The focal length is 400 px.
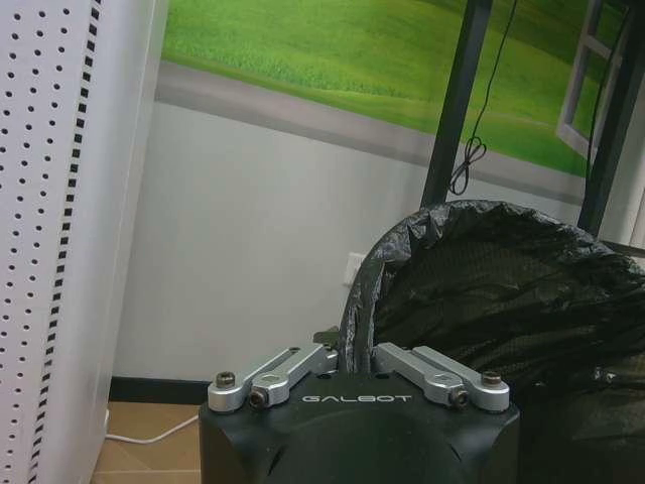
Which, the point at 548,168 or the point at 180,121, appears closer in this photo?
the point at 180,121

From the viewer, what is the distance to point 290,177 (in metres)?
0.95

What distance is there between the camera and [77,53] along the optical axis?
0.35 metres

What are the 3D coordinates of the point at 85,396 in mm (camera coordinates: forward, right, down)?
(450, -273, 170)

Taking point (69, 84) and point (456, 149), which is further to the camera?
point (456, 149)

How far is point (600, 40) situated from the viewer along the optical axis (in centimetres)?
113.1

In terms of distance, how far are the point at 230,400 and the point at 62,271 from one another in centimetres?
33.9

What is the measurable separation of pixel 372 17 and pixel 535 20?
47.9 centimetres

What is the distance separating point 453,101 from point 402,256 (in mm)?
780

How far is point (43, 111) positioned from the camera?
0.35 meters

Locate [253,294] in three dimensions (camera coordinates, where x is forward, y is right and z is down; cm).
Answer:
(97.0, -17.2, 11.4)

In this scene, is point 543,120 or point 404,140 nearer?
point 404,140

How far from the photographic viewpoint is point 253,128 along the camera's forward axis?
0.90 metres

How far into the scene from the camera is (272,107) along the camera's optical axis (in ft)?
2.97

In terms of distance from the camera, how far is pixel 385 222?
3.394 feet

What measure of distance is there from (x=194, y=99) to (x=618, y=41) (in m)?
1.17

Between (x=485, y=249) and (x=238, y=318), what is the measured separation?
0.79 meters

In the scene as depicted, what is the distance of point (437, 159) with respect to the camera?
2.972ft

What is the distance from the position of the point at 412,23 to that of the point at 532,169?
53.5 cm

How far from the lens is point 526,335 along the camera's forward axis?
27.1cm

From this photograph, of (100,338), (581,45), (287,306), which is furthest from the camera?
(581,45)

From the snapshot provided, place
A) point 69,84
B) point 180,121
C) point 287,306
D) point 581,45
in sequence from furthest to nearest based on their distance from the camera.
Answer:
1. point 581,45
2. point 287,306
3. point 180,121
4. point 69,84

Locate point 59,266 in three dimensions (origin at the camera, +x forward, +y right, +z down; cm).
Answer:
(38.3, -25.7, 1.8)
